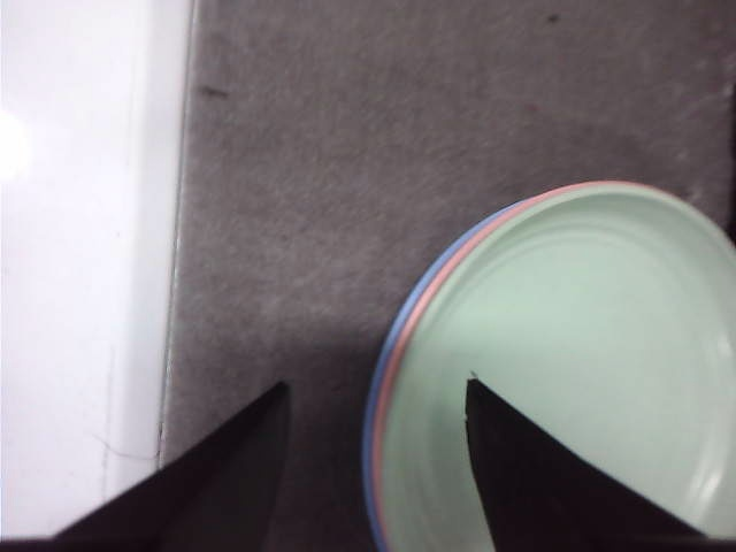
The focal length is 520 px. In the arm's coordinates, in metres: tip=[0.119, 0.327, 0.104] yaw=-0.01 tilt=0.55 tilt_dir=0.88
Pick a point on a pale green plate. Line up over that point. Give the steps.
Pale green plate: at (591, 311)
Spot straight below the gripper: (293, 357)
Error right in the picture ≈ 0.132 m
Error up in the picture ≈ 0.020 m
Picture right, in the arm's axes = (cos(yaw), sin(yaw)) = (cos(-0.01), sin(-0.01)) = (1.000, -0.010)
Picture up, in the arm's axes = (-sin(yaw), cos(yaw)) = (0.010, 1.000)
Move = error right × picture right + error up × picture up = 0.132 × (1.000, -0.010) + 0.020 × (0.010, 1.000) = (0.132, 0.019) m
New position = tip + move = (0.119, 0.327) + (0.132, 0.019) = (0.251, 0.346) m
Distance to move = √(0.132² + 0.019²) = 0.133 m
Already lined up (within 0.02 m)? 0.133 ≥ 0.02, so no
